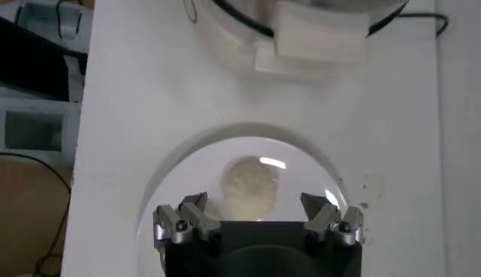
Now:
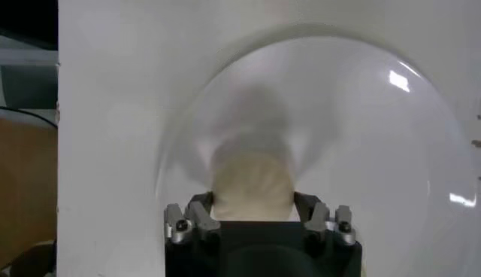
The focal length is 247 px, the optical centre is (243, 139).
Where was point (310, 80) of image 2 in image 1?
[246, 161]
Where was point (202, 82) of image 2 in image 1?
[174, 158]
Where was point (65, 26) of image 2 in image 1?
[83, 119]
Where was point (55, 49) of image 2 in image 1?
[57, 99]
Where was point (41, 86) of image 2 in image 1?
[40, 130]
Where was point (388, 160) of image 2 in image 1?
[302, 214]
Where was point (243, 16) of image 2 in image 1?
[205, 115]
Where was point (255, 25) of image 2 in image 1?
[212, 121]
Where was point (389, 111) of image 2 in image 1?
[301, 181]
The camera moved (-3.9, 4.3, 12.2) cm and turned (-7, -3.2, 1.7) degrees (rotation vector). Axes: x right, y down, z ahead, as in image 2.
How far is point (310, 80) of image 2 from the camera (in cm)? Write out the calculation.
In image 1: (246, 161)
Lens distortion: small
Without the rotation = (246, 161) rotated by (7, 3.2, -1.7) degrees = (260, 130)
Shift in x = 260 - 310 = -50 px
Pixels from centre = 260 - 243 = 17 px
Depth = (focal length * move right - pixels from centre * move ahead) / shift = (247 * (-3.9) - 17 * 12.2) / (-50) = (-963.3 - 207.4) / (-50) = -1170.7 / (-50) = 23.4 cm
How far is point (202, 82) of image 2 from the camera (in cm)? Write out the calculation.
In image 1: (174, 158)
Lens distortion: small
Without the rotation = (174, 158) rotated by (7, 3.2, -1.7) degrees = (189, 130)
Shift in y = 130 - 82 = 48 px
Pixels from centre = 130 - 139 = -9 px
Depth = (focal length * move down - pixels from centre * move ahead) / shift = (247 * 4.3 - (-9) * 12.2) / 48 = (1062.1 - (-109.8)) / 48 = 1171.9 / 48 = 24.4 cm
